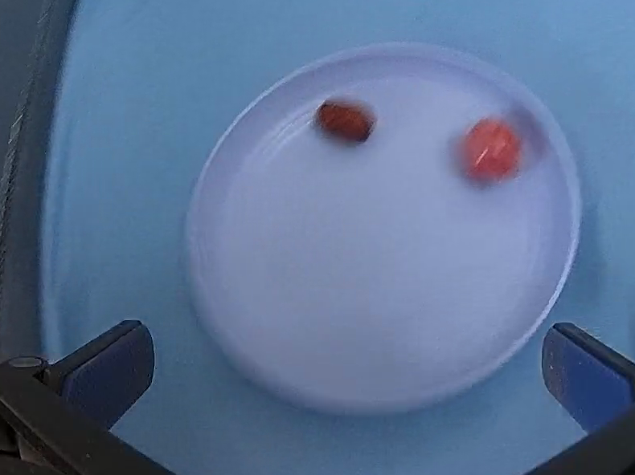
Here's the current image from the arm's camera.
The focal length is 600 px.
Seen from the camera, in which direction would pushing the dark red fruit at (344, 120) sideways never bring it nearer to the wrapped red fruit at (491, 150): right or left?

left

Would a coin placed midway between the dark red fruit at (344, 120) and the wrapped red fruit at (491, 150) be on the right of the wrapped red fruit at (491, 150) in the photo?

no

